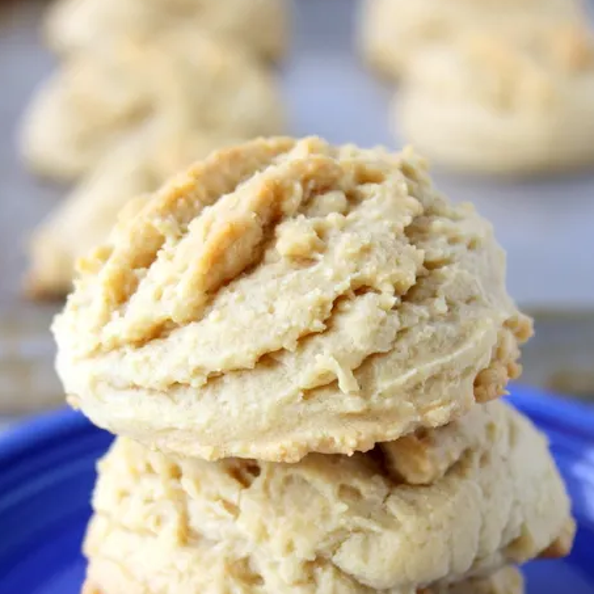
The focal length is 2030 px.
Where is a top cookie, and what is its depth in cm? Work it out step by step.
Location: (290, 307)
Edge pixels: (58, 335), (502, 283)
Apparent size = √((502 - 58)² + (335 - 283)²) = 447 px
Physical size ≈ 5.5 cm
Depth = focal length · physical size / apparent size = 2030 · 5.5 / 447 = 25.0 cm
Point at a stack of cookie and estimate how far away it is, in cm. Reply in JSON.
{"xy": [307, 491], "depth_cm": 26.3}
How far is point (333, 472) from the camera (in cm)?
26.3
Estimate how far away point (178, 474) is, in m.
0.272
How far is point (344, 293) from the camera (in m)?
0.248
